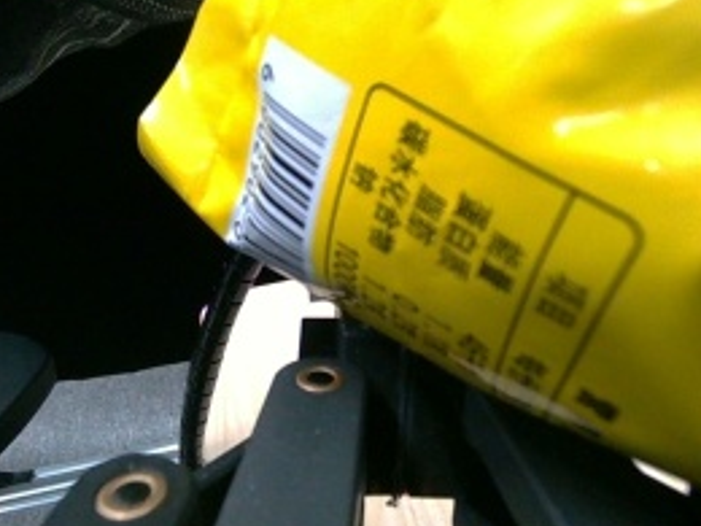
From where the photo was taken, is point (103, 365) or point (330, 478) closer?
point (330, 478)

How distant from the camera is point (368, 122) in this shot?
0.200 ft

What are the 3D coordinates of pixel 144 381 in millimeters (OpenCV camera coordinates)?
(-491, 282, 1383)

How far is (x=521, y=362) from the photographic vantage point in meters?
0.061

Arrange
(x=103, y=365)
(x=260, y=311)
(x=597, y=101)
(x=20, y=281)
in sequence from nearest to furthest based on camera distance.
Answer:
(x=597, y=101)
(x=260, y=311)
(x=20, y=281)
(x=103, y=365)

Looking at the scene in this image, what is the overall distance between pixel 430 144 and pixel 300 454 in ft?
0.115

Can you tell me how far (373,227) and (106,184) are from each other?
0.945m

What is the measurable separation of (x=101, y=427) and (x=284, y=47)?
4.483ft

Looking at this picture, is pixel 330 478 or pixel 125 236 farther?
pixel 125 236

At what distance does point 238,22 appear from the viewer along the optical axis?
0.245ft

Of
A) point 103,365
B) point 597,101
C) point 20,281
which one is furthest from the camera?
point 103,365

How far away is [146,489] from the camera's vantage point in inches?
2.32

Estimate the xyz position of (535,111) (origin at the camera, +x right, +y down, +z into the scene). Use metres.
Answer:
(0.016, -0.013, 0.052)

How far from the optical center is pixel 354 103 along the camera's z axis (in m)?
0.061

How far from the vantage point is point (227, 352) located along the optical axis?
348 millimetres

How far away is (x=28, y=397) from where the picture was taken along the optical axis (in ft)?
0.894

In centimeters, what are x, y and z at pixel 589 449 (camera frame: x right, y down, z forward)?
(2.6, 2.0, 6.6)

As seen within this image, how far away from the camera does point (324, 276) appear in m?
0.073

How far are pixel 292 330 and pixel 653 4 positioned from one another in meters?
0.326

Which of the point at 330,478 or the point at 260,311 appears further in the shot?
the point at 260,311

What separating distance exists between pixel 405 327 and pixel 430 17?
1.37 inches

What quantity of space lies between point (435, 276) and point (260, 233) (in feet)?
0.081

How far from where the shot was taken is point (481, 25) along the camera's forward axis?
54mm
